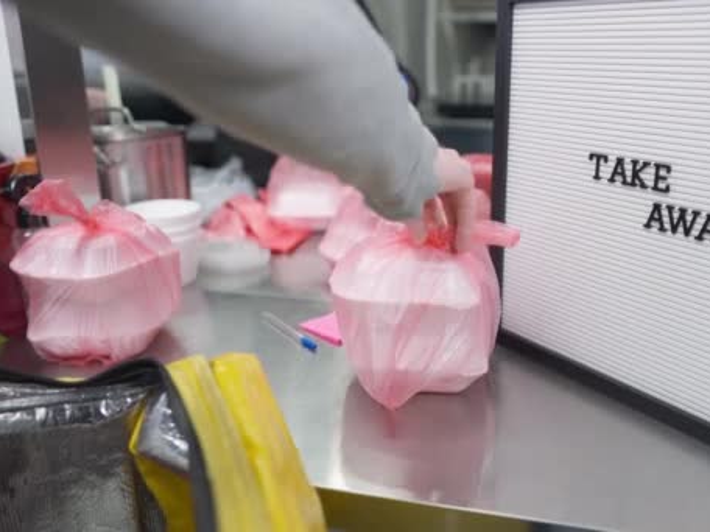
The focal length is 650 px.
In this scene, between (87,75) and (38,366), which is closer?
(38,366)

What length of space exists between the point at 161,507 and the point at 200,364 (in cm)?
17

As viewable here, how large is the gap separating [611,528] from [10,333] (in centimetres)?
83

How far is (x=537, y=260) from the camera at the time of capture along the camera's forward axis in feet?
2.65

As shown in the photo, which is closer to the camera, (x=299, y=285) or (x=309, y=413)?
(x=309, y=413)

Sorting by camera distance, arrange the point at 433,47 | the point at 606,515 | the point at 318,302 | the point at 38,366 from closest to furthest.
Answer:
the point at 606,515, the point at 38,366, the point at 318,302, the point at 433,47

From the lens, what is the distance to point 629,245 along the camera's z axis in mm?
699

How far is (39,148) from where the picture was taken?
1.01 m

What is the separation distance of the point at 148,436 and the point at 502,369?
46 centimetres

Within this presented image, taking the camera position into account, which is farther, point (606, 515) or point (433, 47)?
point (433, 47)

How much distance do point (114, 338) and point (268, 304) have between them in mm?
264

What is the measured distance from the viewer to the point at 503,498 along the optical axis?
612 millimetres

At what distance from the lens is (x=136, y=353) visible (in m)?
0.90

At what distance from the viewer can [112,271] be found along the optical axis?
845 mm

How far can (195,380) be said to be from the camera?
552 millimetres

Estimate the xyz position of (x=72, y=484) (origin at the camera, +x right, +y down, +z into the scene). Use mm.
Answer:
(-279, 217, 664)

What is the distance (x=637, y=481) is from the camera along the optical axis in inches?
24.5

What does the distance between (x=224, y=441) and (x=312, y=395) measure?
0.91 feet

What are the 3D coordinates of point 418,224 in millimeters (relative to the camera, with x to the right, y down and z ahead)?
(71, -47, 732)

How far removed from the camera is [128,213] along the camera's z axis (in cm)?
92

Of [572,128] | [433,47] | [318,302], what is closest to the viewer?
[572,128]

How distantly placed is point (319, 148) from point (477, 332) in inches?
13.5

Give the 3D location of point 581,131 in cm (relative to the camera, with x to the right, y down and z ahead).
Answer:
(26, -15, 73)
